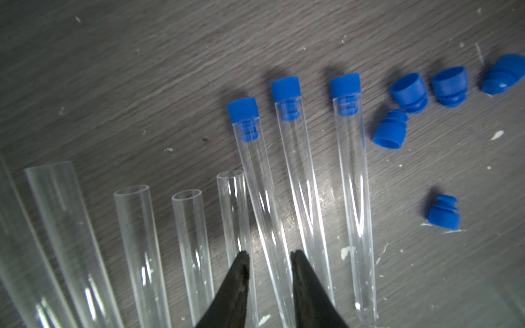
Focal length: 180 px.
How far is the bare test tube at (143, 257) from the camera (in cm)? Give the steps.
Actual size ≈ 1.9 cm
Endpoints: (127, 260), (160, 255)
Apparent size = √((160 − 127)² + (260 − 255)²) = 33 px
Distance = focal length × actual size ÷ apparent size = 180 × 1.9 ÷ 33 = 10.4 cm
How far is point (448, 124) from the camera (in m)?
0.127
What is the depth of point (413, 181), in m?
0.130
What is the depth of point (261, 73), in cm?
10.4
